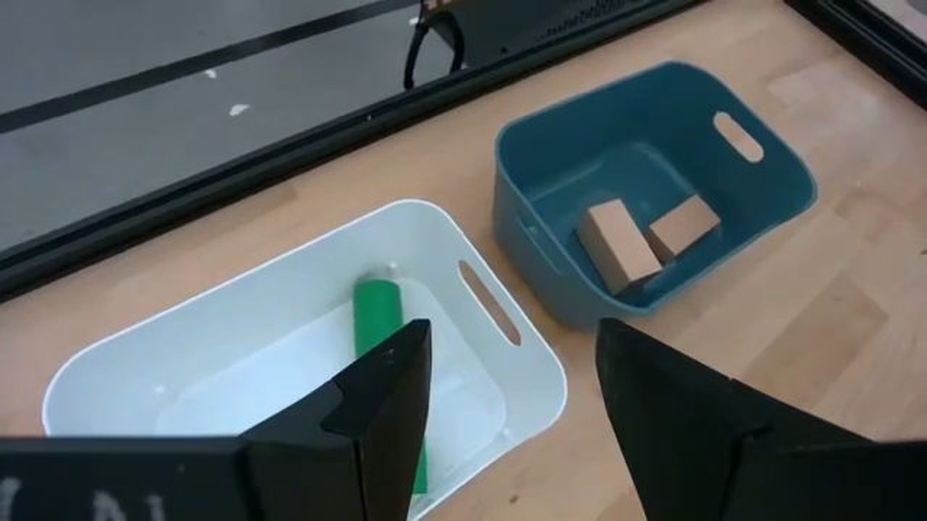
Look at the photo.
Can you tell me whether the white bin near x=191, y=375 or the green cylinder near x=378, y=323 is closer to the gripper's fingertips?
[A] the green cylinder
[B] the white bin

A

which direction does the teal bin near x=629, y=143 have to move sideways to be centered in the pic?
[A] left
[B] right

A

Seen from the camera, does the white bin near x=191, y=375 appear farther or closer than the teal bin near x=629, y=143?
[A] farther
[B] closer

B

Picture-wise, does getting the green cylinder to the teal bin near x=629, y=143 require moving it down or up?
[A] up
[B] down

A

